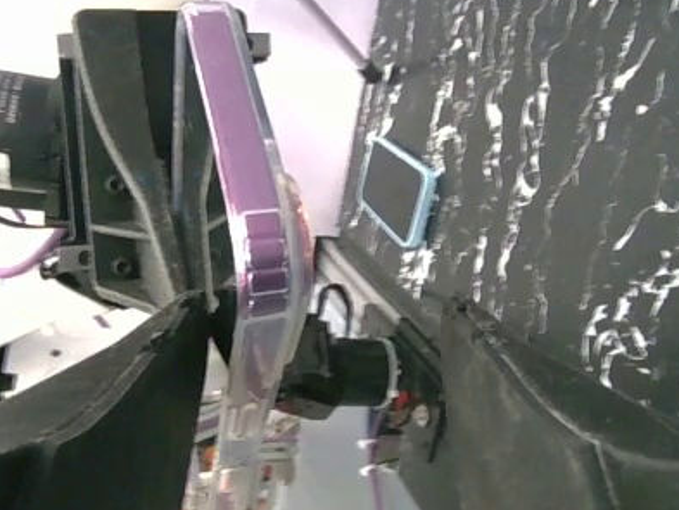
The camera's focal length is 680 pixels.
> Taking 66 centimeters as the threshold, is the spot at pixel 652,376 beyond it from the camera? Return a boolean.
false
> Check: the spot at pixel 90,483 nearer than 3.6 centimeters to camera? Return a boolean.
false
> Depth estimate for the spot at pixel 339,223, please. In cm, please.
about 85.0 centimeters
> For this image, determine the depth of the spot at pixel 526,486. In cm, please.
about 8.7 centimeters
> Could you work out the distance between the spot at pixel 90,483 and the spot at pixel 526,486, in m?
about 0.053 meters
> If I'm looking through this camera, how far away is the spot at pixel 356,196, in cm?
about 80.2 centimeters
